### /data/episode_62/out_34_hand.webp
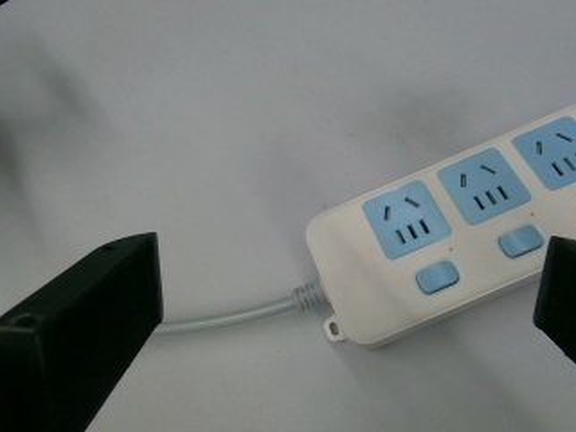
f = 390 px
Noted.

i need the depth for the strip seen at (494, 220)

About 18.2 cm.

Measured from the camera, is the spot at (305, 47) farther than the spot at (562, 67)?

Yes.

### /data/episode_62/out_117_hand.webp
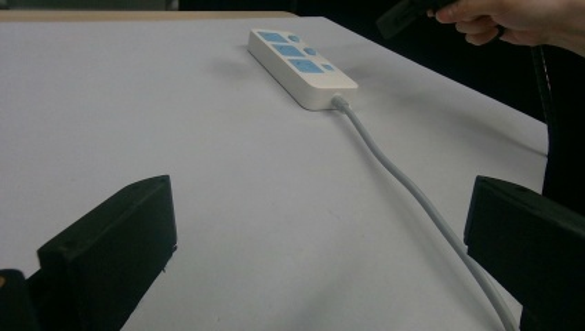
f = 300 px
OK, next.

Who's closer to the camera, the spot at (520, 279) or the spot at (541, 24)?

The spot at (520, 279).

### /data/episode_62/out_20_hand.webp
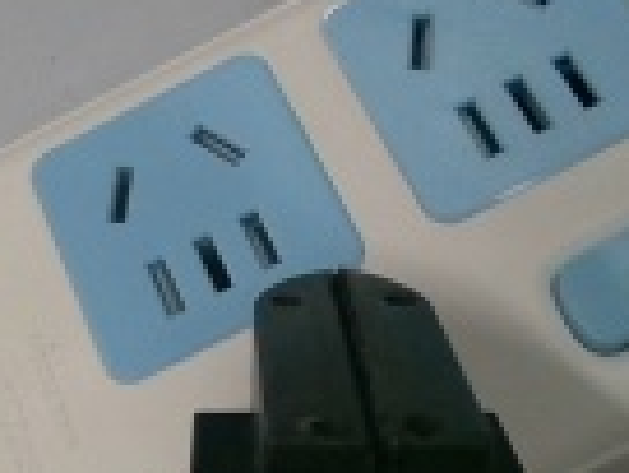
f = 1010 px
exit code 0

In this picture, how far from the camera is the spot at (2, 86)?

About 17.0 cm.

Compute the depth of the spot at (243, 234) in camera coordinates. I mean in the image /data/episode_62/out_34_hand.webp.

About 24.3 cm.

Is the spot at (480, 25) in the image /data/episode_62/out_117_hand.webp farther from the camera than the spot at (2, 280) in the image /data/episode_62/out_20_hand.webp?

Yes.

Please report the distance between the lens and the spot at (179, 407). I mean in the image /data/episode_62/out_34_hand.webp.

About 21.1 cm.

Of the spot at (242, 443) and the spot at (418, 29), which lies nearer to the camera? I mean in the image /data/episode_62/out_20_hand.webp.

The spot at (242, 443).

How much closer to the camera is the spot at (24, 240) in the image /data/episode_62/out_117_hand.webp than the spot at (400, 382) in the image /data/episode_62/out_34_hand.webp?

3.8 cm.

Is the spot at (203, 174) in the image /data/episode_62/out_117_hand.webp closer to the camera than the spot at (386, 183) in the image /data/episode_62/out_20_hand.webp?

No.

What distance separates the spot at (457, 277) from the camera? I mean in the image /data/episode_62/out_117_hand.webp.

About 20.4 cm.

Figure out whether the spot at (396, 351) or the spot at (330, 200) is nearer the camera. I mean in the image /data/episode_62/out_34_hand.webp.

The spot at (396, 351).

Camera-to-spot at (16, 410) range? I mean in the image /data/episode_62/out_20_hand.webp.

About 11.8 cm.

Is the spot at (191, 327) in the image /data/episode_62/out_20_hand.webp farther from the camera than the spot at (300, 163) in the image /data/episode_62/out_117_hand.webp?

No.

